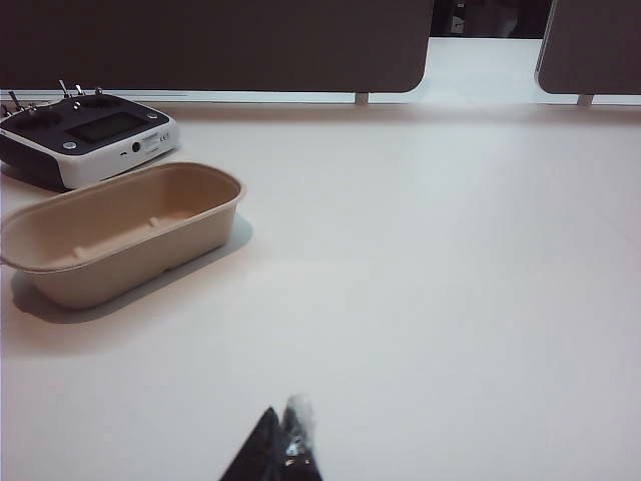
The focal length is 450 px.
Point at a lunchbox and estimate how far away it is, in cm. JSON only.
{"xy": [87, 245], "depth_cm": 38.9}
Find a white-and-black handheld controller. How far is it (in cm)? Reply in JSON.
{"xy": [74, 142], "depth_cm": 48.4}
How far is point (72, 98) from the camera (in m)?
0.570
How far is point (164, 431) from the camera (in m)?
0.248
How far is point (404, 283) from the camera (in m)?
0.365
